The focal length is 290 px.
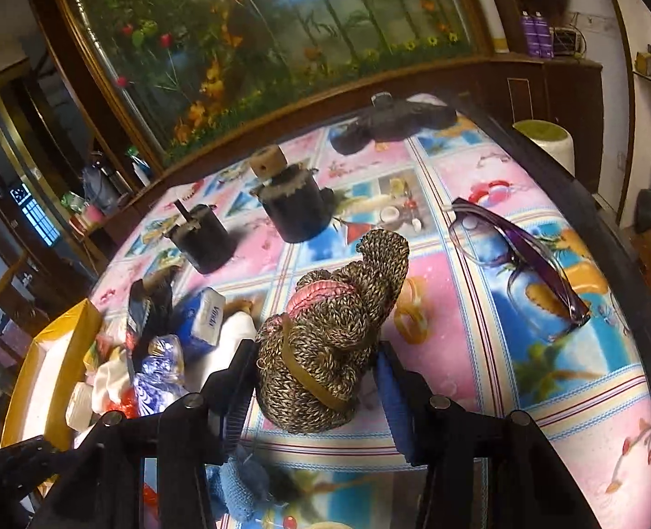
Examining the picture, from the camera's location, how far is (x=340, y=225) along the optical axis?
0.281m

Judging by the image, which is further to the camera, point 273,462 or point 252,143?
point 252,143

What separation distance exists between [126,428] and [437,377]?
146 millimetres

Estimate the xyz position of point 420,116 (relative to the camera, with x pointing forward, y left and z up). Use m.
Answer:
(0.369, -0.143, 0.221)

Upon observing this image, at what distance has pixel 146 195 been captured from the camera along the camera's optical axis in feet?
4.627

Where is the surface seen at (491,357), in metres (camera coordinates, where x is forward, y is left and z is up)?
(0.132, -0.093, -0.051)

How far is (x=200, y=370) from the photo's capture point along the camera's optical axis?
185 mm

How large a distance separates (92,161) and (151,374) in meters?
2.053

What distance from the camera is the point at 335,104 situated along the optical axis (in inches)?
43.38

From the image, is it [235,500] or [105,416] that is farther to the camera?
[235,500]

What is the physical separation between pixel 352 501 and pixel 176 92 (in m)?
1.651

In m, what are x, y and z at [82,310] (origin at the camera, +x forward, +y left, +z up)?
(0.328, 0.389, -0.071)

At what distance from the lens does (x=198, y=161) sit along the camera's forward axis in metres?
1.338

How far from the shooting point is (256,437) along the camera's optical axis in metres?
0.151

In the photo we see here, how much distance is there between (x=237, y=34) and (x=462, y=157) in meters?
1.265

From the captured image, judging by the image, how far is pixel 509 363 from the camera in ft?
0.407

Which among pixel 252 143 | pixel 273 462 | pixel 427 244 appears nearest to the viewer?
pixel 273 462

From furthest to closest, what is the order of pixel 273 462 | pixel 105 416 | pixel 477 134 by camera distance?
pixel 477 134 > pixel 273 462 > pixel 105 416

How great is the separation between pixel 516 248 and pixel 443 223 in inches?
3.58

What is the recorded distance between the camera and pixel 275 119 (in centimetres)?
117.2

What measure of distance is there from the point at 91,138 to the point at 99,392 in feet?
7.492

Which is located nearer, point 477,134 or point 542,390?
point 542,390

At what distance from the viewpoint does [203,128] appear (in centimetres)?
126.3
